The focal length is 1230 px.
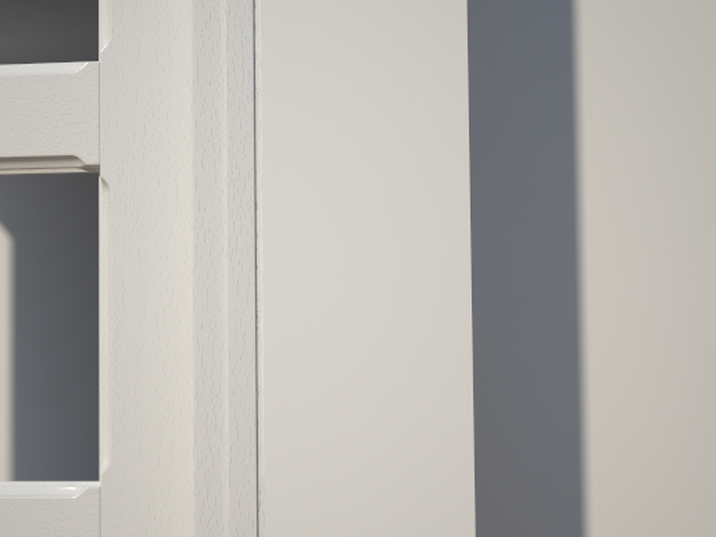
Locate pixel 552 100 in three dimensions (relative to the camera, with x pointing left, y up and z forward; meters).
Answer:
(-0.22, 0.19, 1.42)

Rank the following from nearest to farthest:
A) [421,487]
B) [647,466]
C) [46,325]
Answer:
[421,487], [647,466], [46,325]

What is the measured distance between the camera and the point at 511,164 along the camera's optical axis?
1.41 meters

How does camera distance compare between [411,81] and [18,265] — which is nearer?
[411,81]

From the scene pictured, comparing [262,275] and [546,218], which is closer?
[262,275]

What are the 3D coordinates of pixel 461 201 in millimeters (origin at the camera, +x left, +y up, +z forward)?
(-98, 63, 1196)

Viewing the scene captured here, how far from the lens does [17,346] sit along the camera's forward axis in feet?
21.2

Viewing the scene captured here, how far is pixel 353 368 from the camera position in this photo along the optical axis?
3.88 feet

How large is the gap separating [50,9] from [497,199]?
472 cm

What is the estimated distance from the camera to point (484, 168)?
1412 mm

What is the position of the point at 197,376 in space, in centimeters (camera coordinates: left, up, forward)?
(16, -11, 119)

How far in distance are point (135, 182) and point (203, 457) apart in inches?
11.6

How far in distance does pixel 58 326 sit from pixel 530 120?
211 inches

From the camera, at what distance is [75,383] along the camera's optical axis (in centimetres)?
642

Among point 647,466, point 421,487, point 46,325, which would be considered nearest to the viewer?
point 421,487

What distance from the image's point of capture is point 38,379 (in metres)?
6.43

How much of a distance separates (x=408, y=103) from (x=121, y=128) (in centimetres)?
30

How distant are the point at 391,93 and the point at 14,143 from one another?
1.30 ft

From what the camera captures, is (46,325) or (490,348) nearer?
(490,348)

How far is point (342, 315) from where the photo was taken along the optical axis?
3.89 ft

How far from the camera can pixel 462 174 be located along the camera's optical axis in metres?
1.20

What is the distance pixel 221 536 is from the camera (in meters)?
1.17

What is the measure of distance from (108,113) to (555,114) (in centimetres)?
50
